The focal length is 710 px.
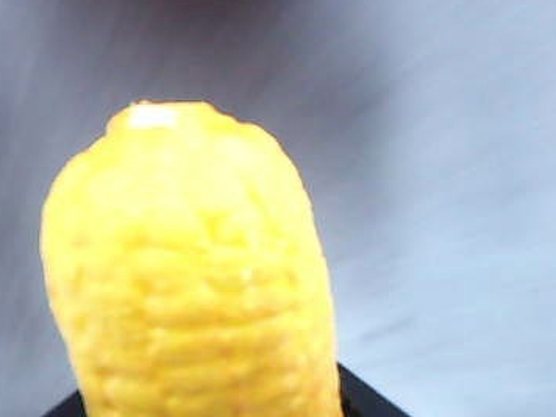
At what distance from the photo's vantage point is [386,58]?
0.200 m

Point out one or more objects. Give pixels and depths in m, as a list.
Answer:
- bumpy yellow corn cob (197,352): 0.096 m

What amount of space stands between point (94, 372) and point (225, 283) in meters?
0.024

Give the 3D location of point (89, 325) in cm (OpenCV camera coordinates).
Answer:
(-2.6, 1.6, 9.7)

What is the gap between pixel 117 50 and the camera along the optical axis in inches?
7.32

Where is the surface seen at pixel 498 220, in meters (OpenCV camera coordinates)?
(0.063, 0.004, 0.210)

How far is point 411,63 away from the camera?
0.202m

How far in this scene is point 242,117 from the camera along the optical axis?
0.194 metres

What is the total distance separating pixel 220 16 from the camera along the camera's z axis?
191 mm

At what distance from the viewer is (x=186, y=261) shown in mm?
93

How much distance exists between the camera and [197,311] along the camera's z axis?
9.4cm

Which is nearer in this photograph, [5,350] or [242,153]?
[242,153]

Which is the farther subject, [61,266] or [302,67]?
[302,67]

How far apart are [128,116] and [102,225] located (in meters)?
0.018

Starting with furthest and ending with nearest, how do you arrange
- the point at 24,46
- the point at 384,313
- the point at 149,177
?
the point at 384,313
the point at 24,46
the point at 149,177

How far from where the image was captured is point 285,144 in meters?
0.197

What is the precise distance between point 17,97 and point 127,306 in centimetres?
10.8

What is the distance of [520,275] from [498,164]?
33 millimetres
